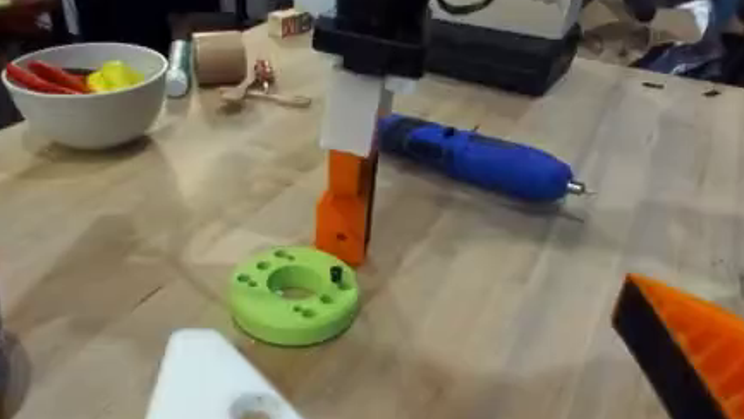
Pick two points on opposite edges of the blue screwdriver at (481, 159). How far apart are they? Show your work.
Real span: about 4.4 cm
Endpoints: (473, 185), (489, 137)
Span in pixels = sqrt((489 - 473)^2 + (185 - 137)^2) = 51 px
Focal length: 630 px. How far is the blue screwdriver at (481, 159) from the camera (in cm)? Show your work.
Distance = focal length * real span / span in pixels = 630 * 4.4 / 51 = 54.4 cm
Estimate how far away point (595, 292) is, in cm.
46.1
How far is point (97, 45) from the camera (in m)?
0.662
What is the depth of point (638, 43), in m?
1.362
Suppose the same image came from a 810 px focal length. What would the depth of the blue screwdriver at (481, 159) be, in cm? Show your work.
Distance = focal length * real span / span in pixels = 810 * 4.4 / 51 = 69.9 cm
